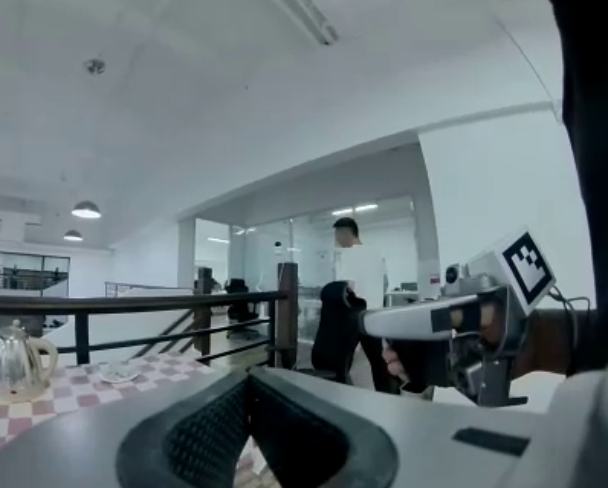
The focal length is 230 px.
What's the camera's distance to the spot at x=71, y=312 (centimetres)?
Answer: The spot at x=71, y=312 sits about 66.2 centimetres away.
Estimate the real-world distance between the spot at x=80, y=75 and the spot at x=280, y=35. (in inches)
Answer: That's roughly 101.0 inches.
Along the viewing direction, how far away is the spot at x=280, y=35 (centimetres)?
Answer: Roughly 203.3 centimetres.
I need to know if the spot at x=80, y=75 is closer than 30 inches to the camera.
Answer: no
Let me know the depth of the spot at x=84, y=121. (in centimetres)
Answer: Roughly 233.1 centimetres.
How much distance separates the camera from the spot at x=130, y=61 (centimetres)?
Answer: About 182.1 centimetres.
